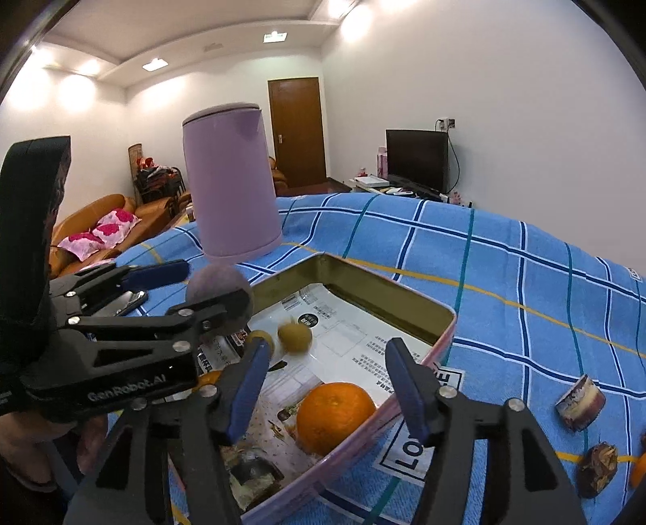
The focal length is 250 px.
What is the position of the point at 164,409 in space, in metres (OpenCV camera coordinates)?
(-0.054, 0.043, 0.060)

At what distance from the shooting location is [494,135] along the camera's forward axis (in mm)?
1026

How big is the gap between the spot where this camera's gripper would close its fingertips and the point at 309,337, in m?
0.076

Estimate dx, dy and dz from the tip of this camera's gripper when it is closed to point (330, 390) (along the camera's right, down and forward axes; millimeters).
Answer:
(2, 27, 1)

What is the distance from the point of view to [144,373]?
68 mm

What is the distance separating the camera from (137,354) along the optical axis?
0.072m

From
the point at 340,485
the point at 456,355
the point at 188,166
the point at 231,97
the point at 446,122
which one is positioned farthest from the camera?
the point at 231,97

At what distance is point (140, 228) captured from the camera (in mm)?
2047

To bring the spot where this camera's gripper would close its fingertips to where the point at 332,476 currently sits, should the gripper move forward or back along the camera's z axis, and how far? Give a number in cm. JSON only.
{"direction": "back", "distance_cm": 2.9}

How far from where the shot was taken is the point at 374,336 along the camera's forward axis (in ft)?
0.677

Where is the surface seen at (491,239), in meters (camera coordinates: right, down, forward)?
(0.211, -0.050, 0.264)

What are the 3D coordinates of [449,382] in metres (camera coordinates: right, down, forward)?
(0.093, 0.078, 0.158)

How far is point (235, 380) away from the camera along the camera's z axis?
8.0 cm

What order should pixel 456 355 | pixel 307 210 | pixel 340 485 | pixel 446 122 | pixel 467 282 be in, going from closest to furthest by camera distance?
pixel 340 485 < pixel 456 355 < pixel 467 282 < pixel 307 210 < pixel 446 122

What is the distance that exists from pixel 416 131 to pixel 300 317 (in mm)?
1853

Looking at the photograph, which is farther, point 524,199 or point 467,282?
point 524,199

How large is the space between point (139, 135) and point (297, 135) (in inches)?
111.36

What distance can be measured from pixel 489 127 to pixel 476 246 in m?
1.393

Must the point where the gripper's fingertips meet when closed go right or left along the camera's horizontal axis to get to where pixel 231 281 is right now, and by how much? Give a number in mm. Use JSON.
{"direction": "left", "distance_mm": 60}

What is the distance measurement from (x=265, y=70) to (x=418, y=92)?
3.026 metres

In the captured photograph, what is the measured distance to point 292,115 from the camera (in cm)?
349.7

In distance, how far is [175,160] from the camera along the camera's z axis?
3.241 metres

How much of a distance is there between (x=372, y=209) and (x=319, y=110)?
4.259 metres

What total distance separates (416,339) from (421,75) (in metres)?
2.139

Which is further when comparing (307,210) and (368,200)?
(307,210)

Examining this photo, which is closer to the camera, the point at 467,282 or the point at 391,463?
the point at 391,463

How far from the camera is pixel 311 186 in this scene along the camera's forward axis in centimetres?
415.1
